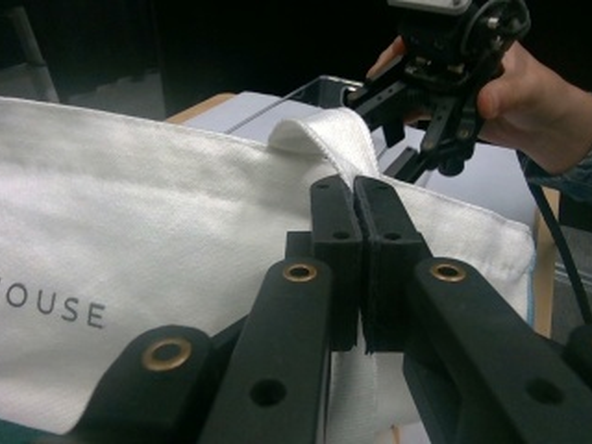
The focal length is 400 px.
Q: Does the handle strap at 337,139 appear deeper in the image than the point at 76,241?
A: no
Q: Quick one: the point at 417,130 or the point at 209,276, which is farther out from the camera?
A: the point at 417,130
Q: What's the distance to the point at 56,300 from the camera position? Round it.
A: 17 cm
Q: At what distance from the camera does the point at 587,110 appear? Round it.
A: 29 cm
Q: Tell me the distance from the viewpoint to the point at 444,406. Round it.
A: 7 cm
